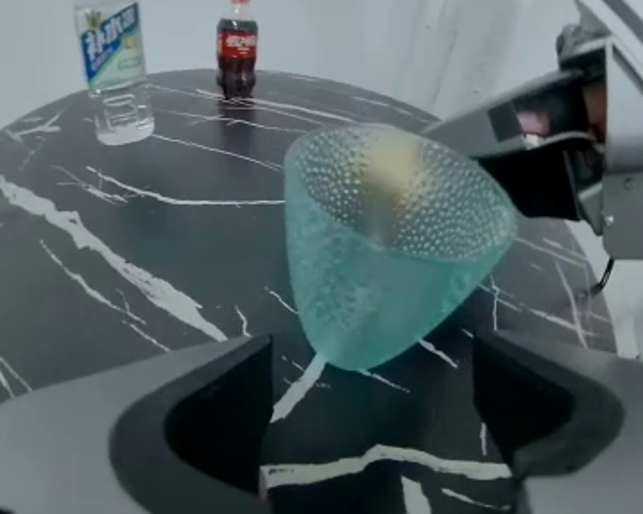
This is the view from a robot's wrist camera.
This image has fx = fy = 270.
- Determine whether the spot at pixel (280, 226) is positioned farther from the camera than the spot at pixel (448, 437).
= yes
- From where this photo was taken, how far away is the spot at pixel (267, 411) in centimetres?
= 11
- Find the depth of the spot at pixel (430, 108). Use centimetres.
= 56
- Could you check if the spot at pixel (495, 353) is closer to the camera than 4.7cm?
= no
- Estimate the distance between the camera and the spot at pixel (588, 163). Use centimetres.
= 10
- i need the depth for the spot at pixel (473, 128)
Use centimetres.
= 12
